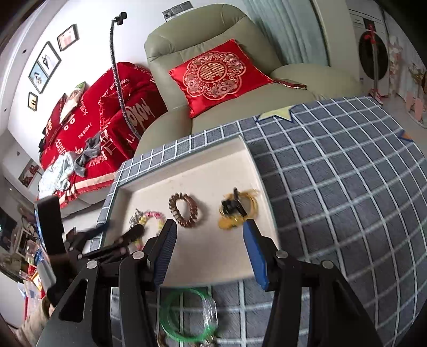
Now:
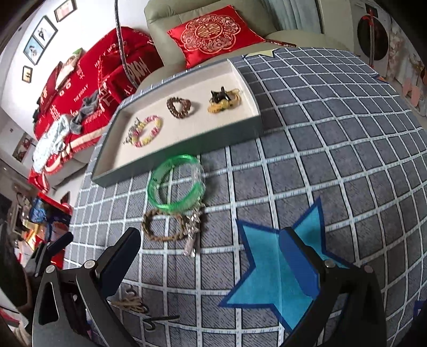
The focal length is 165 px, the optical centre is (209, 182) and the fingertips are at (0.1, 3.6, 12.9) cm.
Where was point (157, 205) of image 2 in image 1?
[170, 333]
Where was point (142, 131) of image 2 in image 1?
[144, 229]
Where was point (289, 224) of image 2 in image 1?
out of view
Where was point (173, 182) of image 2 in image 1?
[184, 309]
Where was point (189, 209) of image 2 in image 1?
[202, 339]
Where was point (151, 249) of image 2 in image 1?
out of view
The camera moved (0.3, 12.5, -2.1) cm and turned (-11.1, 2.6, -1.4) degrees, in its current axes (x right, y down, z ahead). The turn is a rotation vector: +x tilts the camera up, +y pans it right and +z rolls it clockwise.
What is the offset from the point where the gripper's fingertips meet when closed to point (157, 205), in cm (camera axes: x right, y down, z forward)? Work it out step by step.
In image 1: (170, 333)
Lens distortion: too large to triangulate
Depth by eye ≈ 17.4 cm
Right of the camera ≈ -5.6 cm
Down from the camera ≈ 2.6 cm
From the fingertips = (right, down, depth) − fingertips = (-5.6, 2.6, 17.4) − (0.1, 3.6, 12.9) = (-5.7, -1.0, 4.5) cm
Between the fingers? no
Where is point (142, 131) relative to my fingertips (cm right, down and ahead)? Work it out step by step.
In image 1: (144, 229)
Lens distortion: too large to triangulate
Depth by eye ≈ 29.2 cm
Right of the camera ≈ -13.0 cm
Down from the camera ≈ -9.9 cm
From the fingertips = (right, down, depth) − fingertips = (-13.0, -9.9, 29.2) − (0.1, 3.6, 12.9) = (-13.1, -13.5, 16.3) cm
Between the fingers? no
